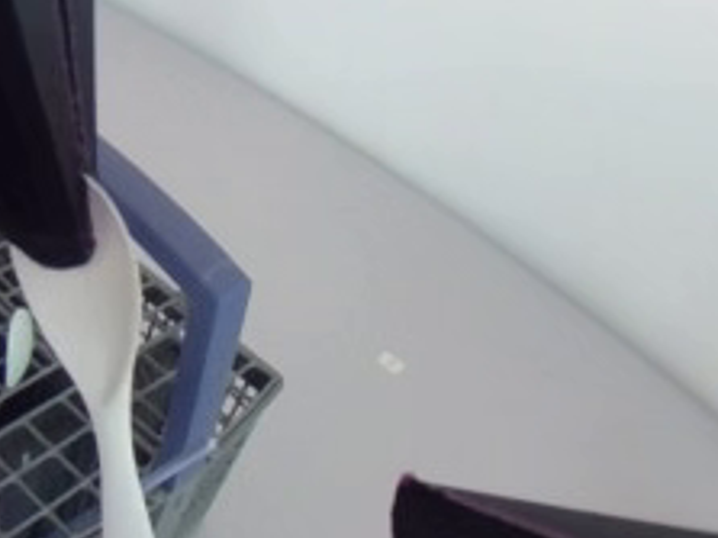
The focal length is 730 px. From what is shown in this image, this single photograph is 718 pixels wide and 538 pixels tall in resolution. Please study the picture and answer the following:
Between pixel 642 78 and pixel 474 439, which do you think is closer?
pixel 474 439

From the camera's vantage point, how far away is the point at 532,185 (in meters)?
0.746

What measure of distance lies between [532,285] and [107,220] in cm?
65.4

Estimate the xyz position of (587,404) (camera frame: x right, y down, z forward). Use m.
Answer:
(0.205, 0.115, 0.619)

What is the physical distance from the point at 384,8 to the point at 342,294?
342mm

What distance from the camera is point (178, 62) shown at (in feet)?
2.728

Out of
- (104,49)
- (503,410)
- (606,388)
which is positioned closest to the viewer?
(503,410)

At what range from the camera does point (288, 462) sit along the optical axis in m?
0.437

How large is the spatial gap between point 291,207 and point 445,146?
0.679 ft

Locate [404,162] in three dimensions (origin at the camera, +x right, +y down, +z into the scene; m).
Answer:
(0.052, -0.117, 0.809)

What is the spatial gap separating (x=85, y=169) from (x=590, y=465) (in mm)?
524

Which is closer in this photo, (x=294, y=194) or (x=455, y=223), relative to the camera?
(x=294, y=194)

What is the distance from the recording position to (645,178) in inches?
26.94

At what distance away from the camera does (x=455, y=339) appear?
24.04 inches

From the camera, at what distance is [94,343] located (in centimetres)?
12.7

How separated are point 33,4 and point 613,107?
664 mm

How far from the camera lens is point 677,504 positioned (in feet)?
1.855

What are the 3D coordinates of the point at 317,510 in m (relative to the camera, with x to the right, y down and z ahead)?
(-0.022, 0.142, 0.418)

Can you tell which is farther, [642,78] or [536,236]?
[536,236]

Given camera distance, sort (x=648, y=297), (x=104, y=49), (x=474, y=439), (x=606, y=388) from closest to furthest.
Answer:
1. (x=474, y=439)
2. (x=606, y=388)
3. (x=648, y=297)
4. (x=104, y=49)

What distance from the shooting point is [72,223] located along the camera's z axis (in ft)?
0.390

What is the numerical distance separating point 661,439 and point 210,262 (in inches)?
21.68

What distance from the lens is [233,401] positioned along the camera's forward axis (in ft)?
1.000
